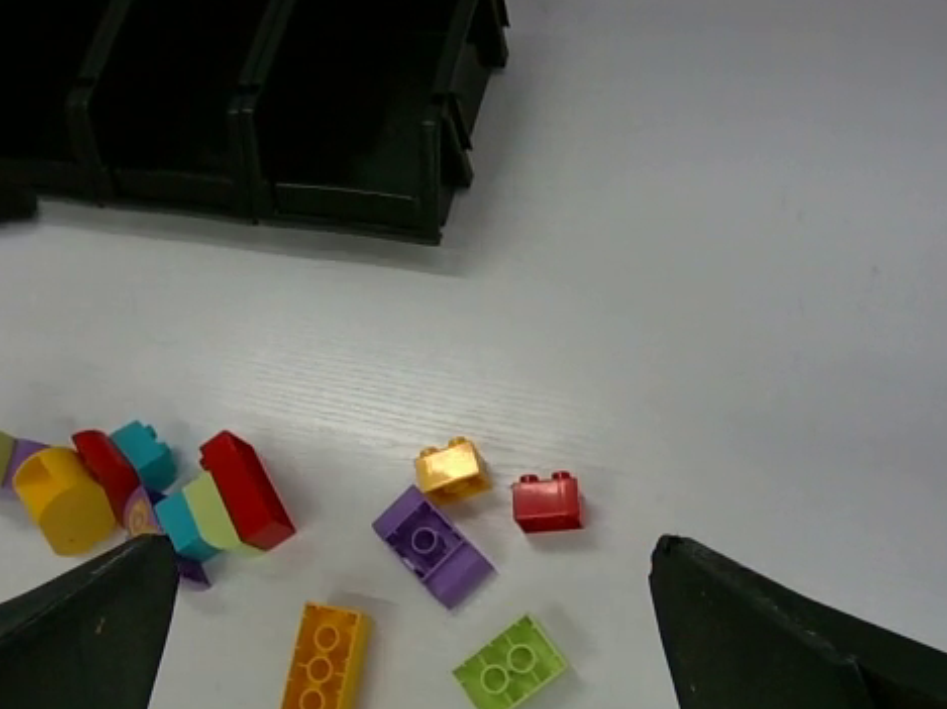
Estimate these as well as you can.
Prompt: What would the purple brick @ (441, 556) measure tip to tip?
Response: 0.061m

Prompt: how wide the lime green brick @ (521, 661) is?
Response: 0.030m

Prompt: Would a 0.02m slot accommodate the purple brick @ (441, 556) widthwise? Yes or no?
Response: no

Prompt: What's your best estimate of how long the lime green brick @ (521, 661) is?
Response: 0.046m

